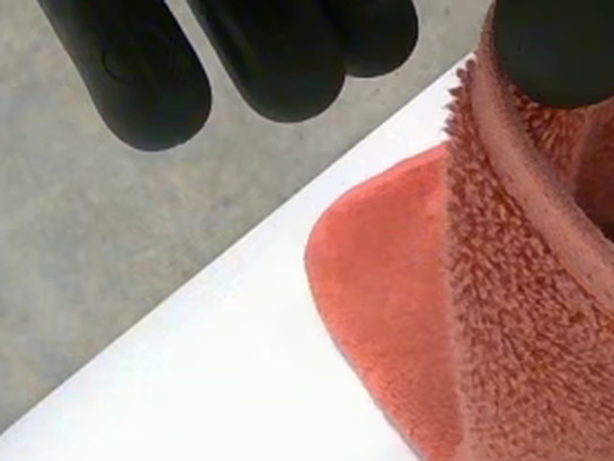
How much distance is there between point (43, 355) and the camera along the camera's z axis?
705 millimetres

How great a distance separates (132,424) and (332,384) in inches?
7.12

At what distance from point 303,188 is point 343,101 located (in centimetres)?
7.6

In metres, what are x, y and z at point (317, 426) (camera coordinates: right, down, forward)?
(0.005, 0.082, 0.383)

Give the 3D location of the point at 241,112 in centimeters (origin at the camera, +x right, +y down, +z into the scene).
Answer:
(-5.0, -9.2, 67.5)

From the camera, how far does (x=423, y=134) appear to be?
606 millimetres

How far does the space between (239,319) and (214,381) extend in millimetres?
61

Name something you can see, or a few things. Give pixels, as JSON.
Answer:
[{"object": "towel", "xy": [606, 326]}]

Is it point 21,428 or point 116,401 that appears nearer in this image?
point 116,401

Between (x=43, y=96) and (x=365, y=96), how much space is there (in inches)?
9.52

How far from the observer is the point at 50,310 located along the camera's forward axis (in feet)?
2.283

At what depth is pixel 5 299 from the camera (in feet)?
2.257

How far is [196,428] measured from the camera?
1.531ft

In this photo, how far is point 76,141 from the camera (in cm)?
66.2

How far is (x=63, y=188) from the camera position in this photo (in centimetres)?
67.0

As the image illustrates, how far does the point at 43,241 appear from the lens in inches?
26.76
